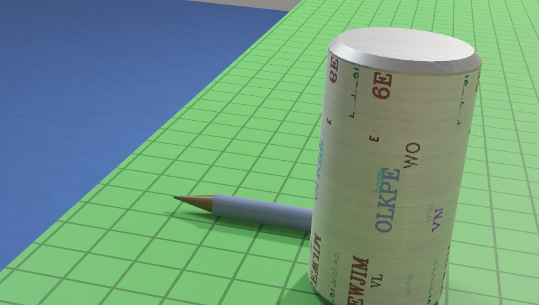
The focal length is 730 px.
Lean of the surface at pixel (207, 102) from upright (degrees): 90°
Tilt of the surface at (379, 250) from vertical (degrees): 0°
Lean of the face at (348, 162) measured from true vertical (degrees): 0°
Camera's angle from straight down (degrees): 68°
